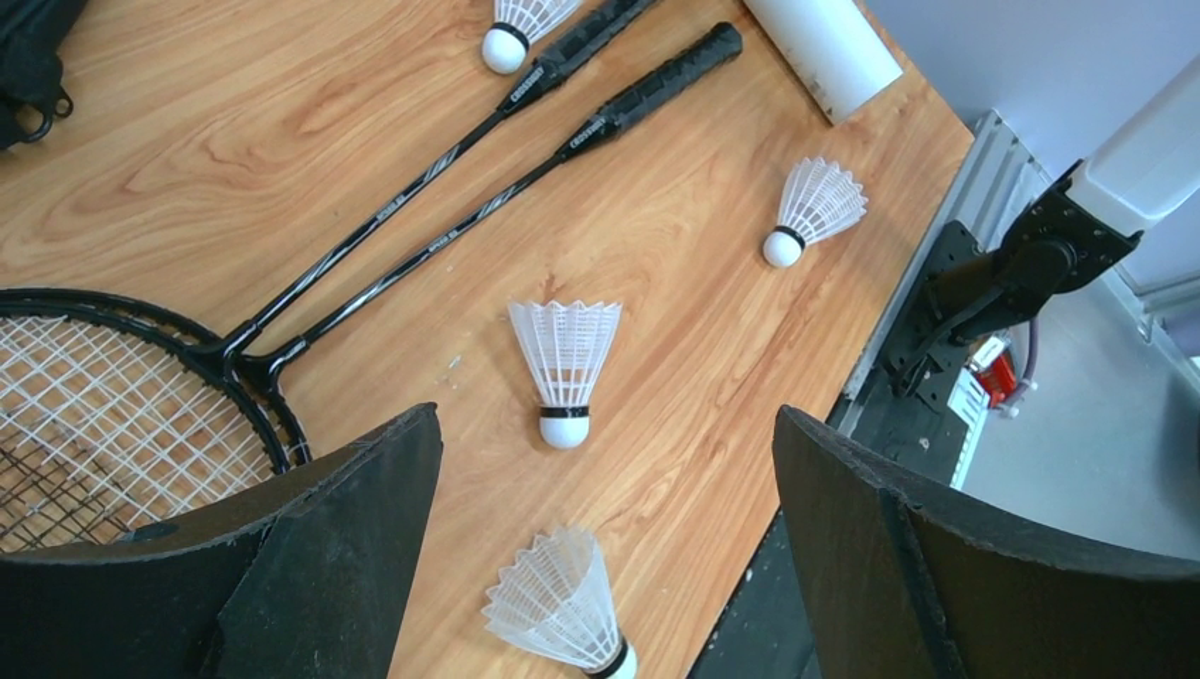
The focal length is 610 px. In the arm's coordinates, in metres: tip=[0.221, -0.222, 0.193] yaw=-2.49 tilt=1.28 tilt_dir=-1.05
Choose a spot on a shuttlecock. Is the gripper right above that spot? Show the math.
Shuttlecock: pixel (563, 361)
Where the gripper would land: (457, 496)
Gap right in the image ≈ 0.041 m
Gap up in the image ≈ 0.067 m
Image right, in the arm's axes = (cos(yaw), sin(yaw)) = (cos(-2.49), sin(-2.49)) = (-0.795, -0.606)
Image up, in the arm's axes = (-sin(yaw), cos(yaw)) = (0.606, -0.795)
Move = gap right × image right + gap up × image up = 0.041 × (-0.795, -0.606) + 0.067 × (0.606, -0.795) = (0.008, -0.078) m
Goal = tip + move = (0.221, -0.222) + (0.008, -0.078) = (0.229, -0.300) m
Distance to move = √(0.008² + (-0.078)²) = 0.078 m
Lined up (within 0.02 m)? 0.078 ≥ 0.02, so no
